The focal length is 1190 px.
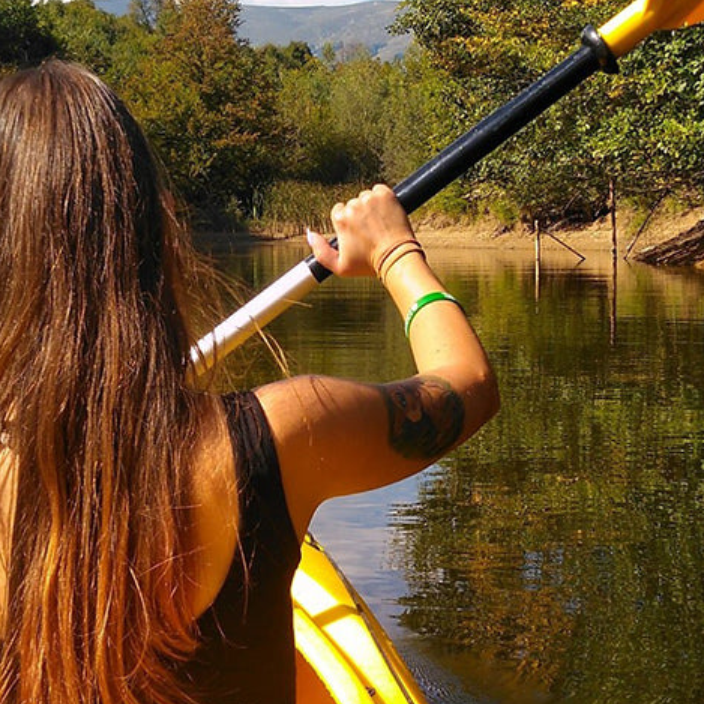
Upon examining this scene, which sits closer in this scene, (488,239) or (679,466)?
(679,466)

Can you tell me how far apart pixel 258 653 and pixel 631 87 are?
1578 centimetres

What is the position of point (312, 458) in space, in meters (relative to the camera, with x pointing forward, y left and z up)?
(1.32, 0.04, -0.12)

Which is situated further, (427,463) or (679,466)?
(679,466)

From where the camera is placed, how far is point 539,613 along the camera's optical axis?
13.3 ft

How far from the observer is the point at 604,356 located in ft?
30.2

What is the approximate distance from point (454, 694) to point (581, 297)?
37.4 ft

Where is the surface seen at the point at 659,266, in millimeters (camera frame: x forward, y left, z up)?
(20976, -5227, 1493)

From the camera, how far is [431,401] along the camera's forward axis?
4.68ft

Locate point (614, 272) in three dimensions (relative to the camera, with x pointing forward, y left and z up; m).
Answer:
(19.30, -4.12, 1.28)

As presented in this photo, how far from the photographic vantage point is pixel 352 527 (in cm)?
517

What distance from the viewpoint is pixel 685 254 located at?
21.6m

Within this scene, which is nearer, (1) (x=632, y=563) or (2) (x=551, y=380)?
(1) (x=632, y=563)

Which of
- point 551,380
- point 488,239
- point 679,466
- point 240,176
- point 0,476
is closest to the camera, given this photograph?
point 0,476

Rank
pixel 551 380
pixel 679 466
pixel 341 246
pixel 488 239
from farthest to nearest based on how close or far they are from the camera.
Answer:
pixel 488 239, pixel 551 380, pixel 679 466, pixel 341 246

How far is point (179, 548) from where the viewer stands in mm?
1320

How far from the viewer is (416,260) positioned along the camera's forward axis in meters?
1.65

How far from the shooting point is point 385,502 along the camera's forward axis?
5562mm

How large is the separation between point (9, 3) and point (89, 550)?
137 feet

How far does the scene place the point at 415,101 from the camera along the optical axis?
43876 mm

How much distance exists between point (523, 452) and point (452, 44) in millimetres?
16365

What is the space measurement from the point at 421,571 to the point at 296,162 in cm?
4002

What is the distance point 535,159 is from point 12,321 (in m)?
16.5
